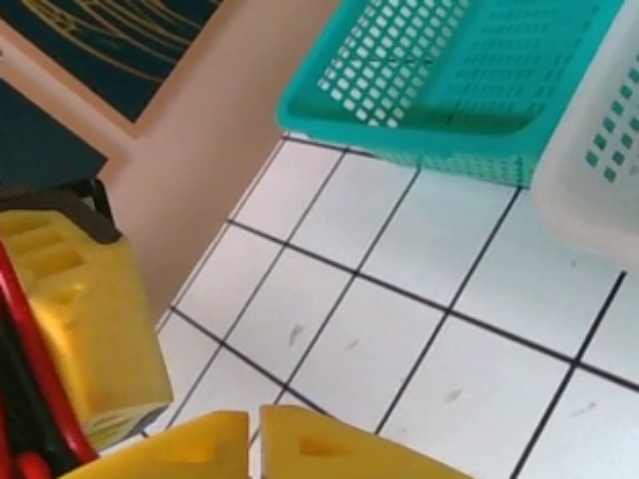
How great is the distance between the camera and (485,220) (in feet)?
1.881

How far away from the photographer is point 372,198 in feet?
2.187

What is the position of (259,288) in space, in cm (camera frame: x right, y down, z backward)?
(-5.2, 4.1, -70.1)

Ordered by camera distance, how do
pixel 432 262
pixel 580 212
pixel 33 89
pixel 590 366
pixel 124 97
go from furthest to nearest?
1. pixel 124 97
2. pixel 33 89
3. pixel 432 262
4. pixel 590 366
5. pixel 580 212

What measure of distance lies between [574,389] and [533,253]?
98 millimetres

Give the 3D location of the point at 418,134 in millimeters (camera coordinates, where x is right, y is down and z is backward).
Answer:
(59, -65, -502)

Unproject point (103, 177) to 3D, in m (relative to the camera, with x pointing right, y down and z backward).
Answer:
(-0.215, -0.061, -0.790)

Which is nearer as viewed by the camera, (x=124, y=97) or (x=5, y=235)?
(x=5, y=235)

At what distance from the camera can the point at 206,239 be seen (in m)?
0.805

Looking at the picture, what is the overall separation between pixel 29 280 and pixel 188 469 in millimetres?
74

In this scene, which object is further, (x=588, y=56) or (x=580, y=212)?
(x=588, y=56)

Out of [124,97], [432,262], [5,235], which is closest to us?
[5,235]

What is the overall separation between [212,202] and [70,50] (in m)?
0.211

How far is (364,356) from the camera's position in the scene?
1.903 feet

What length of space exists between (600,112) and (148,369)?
1.087ft

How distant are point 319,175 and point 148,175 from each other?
19.1 centimetres

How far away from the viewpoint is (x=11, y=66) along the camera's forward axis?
716 millimetres

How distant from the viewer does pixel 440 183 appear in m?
0.622

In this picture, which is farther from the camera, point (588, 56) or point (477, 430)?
point (477, 430)

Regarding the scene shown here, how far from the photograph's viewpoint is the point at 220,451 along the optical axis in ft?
0.264

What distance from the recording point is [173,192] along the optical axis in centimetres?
83.0

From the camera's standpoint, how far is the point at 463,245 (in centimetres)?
57.5

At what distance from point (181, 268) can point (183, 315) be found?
6.6 cm
